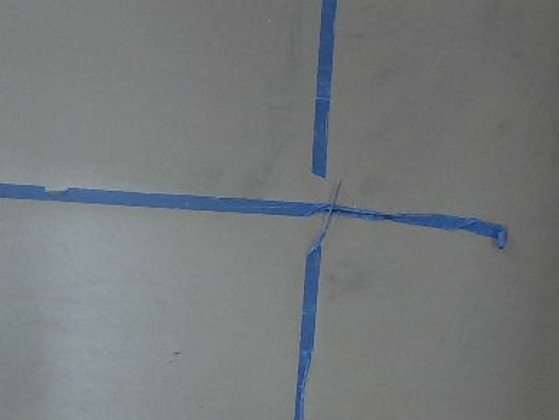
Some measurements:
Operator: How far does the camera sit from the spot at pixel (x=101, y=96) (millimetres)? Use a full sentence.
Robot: The range from the camera to the spot at pixel (x=101, y=96) is 469 millimetres.
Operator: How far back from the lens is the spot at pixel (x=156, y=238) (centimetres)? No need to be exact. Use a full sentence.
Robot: The camera is separated from the spot at pixel (x=156, y=238) by 47 centimetres.
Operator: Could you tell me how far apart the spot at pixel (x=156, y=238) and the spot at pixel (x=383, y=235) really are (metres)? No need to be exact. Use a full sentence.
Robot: distance from the spot at pixel (x=156, y=238) to the spot at pixel (x=383, y=235) is roughly 0.16 metres
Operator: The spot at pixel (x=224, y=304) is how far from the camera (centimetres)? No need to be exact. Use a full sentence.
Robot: The z-distance from the camera to the spot at pixel (x=224, y=304) is 48 centimetres.
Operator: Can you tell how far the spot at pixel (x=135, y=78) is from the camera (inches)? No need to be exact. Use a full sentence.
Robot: The range from the camera to the spot at pixel (x=135, y=78) is 18 inches.
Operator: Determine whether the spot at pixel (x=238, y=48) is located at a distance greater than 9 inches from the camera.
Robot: yes
